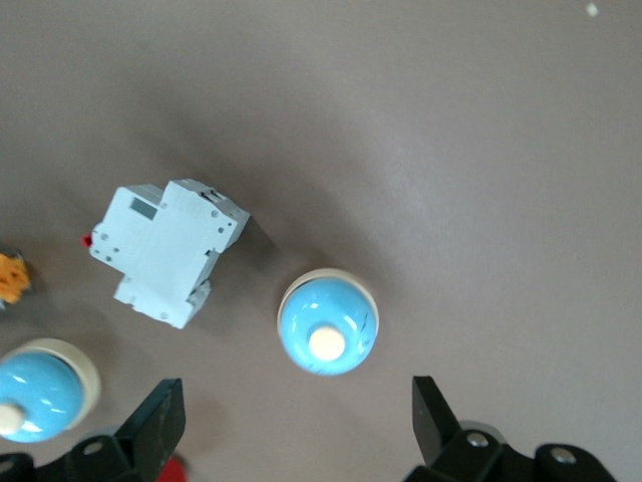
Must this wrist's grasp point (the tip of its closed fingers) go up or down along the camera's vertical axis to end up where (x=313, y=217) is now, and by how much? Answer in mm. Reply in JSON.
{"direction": "up", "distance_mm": 75}

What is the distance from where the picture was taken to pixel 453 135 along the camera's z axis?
0.757 ft

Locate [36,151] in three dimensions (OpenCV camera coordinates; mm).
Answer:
(-178, -57, 239)

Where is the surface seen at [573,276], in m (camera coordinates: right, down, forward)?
(0.159, 0.022, 0.245)

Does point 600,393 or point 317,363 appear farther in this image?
point 600,393

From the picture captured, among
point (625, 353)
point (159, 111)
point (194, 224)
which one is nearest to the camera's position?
point (194, 224)

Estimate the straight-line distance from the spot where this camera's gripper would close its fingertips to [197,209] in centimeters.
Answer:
10.6

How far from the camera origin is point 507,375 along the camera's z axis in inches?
10.21

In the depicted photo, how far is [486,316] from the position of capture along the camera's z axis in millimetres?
252

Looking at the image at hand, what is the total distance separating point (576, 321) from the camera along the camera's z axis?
25.1cm

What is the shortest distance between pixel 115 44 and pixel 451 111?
0.661 ft

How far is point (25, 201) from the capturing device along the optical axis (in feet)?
0.804

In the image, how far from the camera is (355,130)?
0.232m

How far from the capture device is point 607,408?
262 mm

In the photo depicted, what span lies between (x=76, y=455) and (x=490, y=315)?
230 mm

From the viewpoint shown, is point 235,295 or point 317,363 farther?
point 235,295

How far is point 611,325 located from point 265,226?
0.234 meters

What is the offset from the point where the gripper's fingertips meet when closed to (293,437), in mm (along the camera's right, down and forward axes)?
(-10, 78, 109)

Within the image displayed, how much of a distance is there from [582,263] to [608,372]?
0.259 feet

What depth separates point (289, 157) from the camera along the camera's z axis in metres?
0.236

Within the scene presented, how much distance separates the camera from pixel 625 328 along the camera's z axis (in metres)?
0.251

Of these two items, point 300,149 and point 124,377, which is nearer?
point 300,149

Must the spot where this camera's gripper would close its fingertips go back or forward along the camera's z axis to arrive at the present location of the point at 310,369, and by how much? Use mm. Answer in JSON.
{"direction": "forward", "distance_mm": 66}

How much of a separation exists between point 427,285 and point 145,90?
211 mm

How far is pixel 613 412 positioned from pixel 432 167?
0.210 metres

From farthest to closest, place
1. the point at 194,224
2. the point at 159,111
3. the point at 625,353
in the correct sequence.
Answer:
the point at 625,353 > the point at 159,111 > the point at 194,224

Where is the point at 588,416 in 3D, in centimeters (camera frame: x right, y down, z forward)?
(18.2, 11.9, 26.3)
